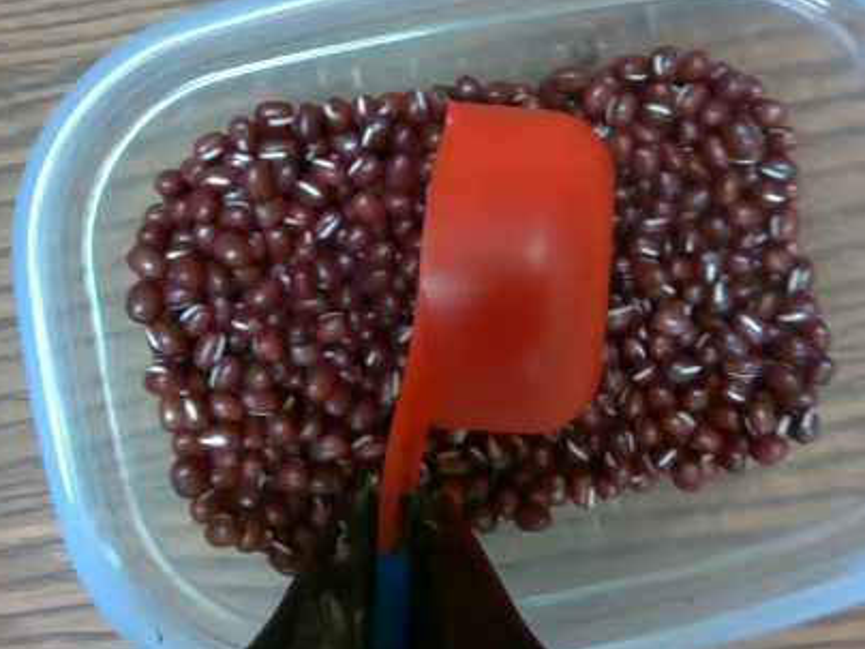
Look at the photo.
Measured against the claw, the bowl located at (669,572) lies right.
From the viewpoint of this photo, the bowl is 18.3 cm away.
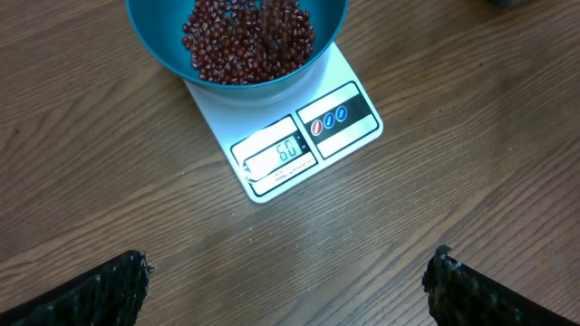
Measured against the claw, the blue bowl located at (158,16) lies left.
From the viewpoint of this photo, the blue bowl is 24.7 cm away.
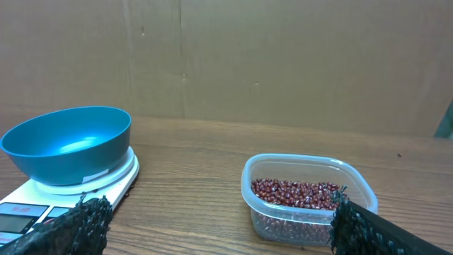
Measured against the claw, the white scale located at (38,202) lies left.
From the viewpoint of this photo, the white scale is 31.3 cm away.
